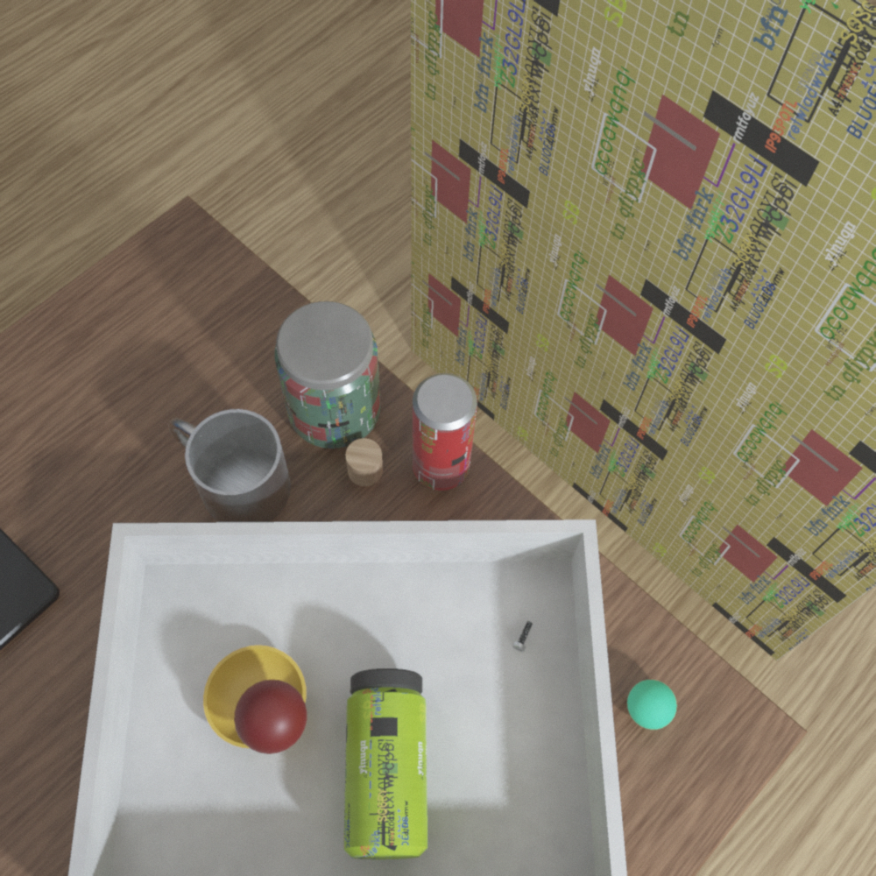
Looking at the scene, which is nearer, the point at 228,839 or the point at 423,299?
the point at 228,839

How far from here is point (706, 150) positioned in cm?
100.8

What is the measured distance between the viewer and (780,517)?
1361 mm

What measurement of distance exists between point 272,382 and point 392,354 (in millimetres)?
896

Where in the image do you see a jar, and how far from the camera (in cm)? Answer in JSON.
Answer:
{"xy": [328, 373], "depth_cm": 86.5}

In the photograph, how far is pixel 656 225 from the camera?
1141 millimetres

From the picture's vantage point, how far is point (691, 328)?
1.222 m

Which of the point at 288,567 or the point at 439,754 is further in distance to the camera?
the point at 288,567

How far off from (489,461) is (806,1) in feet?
1.526

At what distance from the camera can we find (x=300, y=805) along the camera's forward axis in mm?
833

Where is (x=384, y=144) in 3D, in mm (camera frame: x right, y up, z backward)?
(-109, 593, -2104)

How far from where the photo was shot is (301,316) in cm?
88.9

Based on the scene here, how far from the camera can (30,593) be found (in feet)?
2.937

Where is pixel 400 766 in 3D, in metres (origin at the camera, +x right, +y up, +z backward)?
(-0.028, -0.249, -0.789)

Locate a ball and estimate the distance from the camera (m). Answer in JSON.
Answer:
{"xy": [270, 717], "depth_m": 0.790}

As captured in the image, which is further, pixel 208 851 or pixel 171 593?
pixel 171 593

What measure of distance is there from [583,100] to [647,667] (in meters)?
0.586

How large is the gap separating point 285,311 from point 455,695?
1.364 feet

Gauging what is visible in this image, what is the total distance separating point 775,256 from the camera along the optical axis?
1.038 metres
